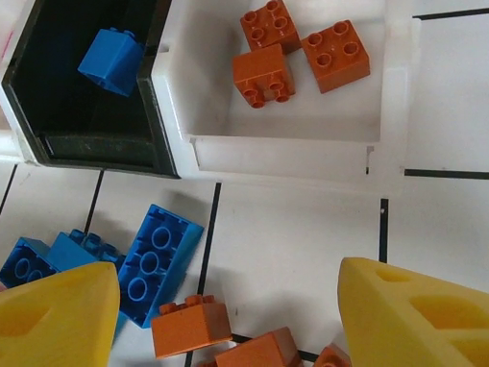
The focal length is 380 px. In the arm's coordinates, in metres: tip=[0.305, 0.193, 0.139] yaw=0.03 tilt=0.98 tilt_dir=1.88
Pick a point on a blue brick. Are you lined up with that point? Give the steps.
Blue brick: pixel (158, 256)
Going straight down, the gripper lands at: (321, 304)
Gap right in the image ~ -0.085 m
Gap up in the image ~ 0.028 m
Image right, in the arm's axes = (cos(yaw), sin(yaw)) = (cos(0.03), sin(0.03)) = (1.000, 0.030)
Image up, in the arm's axes = (-sin(yaw), cos(yaw)) = (-0.030, 1.000)
Move = gap right * image right + gap up * image up = -0.085 * (1.000, 0.030) + 0.028 * (-0.030, 1.000) = (-0.086, 0.025) m
Target = tip + move = (0.305, 0.193) + (-0.086, 0.025) = (0.219, 0.218) m
Length of the move = sqrt((-0.086)**2 + 0.025**2) = 0.090 m
Lined up (within 0.02 m)? 0.090 >= 0.02, so no
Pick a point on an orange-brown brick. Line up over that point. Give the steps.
Orange-brown brick: pixel (268, 26)
Going straight down, the gripper lands at: (321, 304)
Gap right in the image ~ -0.006 m
Gap up in the image ~ 0.168 m
Image right, in the arm's axes = (cos(yaw), sin(yaw)) = (cos(0.03), sin(0.03)) = (1.000, 0.030)
Image up, in the arm's axes = (-sin(yaw), cos(yaw)) = (-0.030, 1.000)
Move = gap right * image right + gap up * image up = -0.006 * (1.000, 0.030) + 0.168 * (-0.030, 1.000) = (-0.011, 0.168) m
Target = tip + move = (0.305, 0.193) + (-0.011, 0.168) = (0.294, 0.361) m
Length of the move = sqrt((-0.011)**2 + 0.168**2) = 0.168 m
Lined up before moving (within 0.02 m)? 0.168 >= 0.02, so no
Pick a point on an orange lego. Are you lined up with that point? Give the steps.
Orange lego: pixel (338, 59)
Going straight down, the gripper lands at: (321, 304)
Gap right in the image ~ 0.033 m
Gap up in the image ~ 0.129 m
Image right, in the arm's axes = (cos(yaw), sin(yaw)) = (cos(0.03), sin(0.03)) = (1.000, 0.030)
Image up, in the arm's axes = (-sin(yaw), cos(yaw)) = (-0.030, 1.000)
Move = gap right * image right + gap up * image up = 0.033 * (1.000, 0.030) + 0.129 * (-0.030, 1.000) = (0.029, 0.130) m
Target = tip + move = (0.305, 0.193) + (0.029, 0.130) = (0.334, 0.323) m
Length of the move = sqrt(0.029**2 + 0.130**2) = 0.133 m
Lined up (within 0.02 m)? 0.133 >= 0.02, so no
